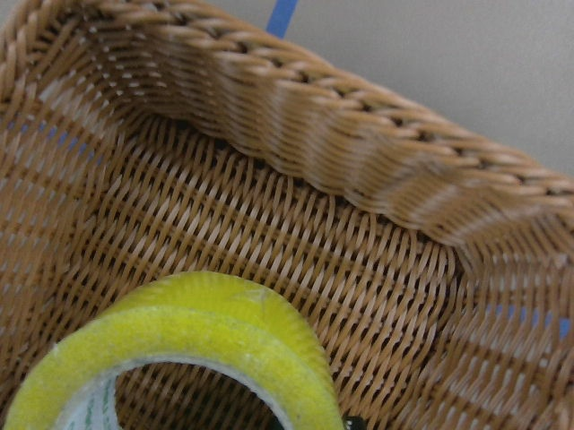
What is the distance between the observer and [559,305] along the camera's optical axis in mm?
162

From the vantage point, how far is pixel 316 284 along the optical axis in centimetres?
21.0

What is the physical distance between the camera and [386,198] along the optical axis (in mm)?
191

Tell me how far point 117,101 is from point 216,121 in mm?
50

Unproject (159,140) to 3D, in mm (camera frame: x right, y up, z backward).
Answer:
(-66, 40, -215)

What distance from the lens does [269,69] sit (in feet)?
0.469

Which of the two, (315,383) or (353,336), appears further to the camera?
(353,336)

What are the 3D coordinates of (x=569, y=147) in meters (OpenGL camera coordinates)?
(0.146, 0.036, -0.213)

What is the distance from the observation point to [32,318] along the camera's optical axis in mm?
208

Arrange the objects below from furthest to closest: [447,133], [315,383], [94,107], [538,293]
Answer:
[94,107]
[538,293]
[447,133]
[315,383]

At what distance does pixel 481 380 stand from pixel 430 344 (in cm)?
3.0

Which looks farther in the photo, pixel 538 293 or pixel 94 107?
pixel 94 107

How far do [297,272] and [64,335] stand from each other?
123 mm

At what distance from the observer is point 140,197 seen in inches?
8.45

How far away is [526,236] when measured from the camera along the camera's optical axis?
167mm

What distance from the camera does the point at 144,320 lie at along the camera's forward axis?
0.393 ft

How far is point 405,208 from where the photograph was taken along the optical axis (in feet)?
0.627

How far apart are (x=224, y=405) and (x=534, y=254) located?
159 mm

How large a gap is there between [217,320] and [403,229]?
12.5 centimetres

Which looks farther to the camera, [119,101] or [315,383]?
[119,101]

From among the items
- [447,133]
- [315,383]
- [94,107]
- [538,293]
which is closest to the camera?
[315,383]

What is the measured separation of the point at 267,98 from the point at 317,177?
0.179 feet

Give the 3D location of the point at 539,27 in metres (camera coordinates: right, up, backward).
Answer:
(0.131, 0.098, -0.214)
